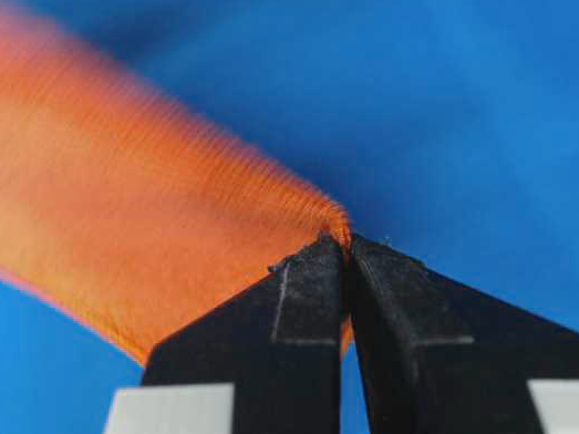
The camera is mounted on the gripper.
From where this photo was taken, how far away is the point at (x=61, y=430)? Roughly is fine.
The camera is 12 inches from the point at (x=61, y=430).
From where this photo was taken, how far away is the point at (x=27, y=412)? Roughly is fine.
The camera is 12 inches from the point at (x=27, y=412).
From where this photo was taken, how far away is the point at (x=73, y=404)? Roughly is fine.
The camera is 12 inches from the point at (x=73, y=404).
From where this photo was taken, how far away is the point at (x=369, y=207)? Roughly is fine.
The camera is 12 inches from the point at (x=369, y=207).
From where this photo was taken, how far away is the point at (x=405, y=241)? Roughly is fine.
The camera is 12 inches from the point at (x=405, y=241).
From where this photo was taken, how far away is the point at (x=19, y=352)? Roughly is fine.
The camera is 12 inches from the point at (x=19, y=352).
